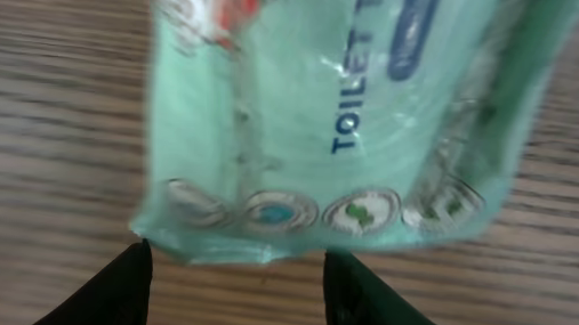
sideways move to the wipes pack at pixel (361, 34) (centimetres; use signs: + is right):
2.4
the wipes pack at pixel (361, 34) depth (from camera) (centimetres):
7.2
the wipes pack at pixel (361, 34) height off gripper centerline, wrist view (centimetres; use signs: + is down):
-5.7
